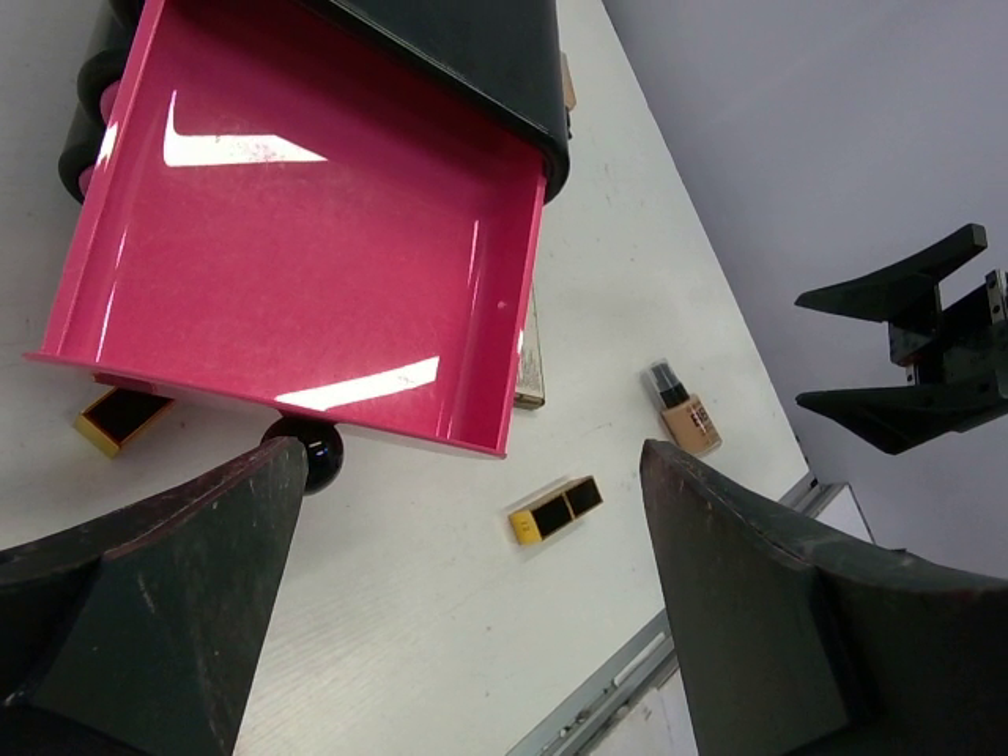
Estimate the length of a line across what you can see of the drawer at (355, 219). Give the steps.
Physical size ≈ 17.5 cm
Edges: (93, 171), (534, 253)
Size in pixels = √((534 - 93)² + (253 - 171)²) = 449 px
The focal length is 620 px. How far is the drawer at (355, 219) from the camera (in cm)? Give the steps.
Depth = focal length · physical size / size in pixels = 620 · 17.5 / 449 = 24.2 cm
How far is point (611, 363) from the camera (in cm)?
56.4
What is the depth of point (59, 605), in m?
0.067
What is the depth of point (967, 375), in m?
0.399
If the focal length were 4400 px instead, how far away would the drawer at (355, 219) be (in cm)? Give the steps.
Depth = focal length · physical size / size in pixels = 4400 · 17.5 / 449 = 171.5 cm
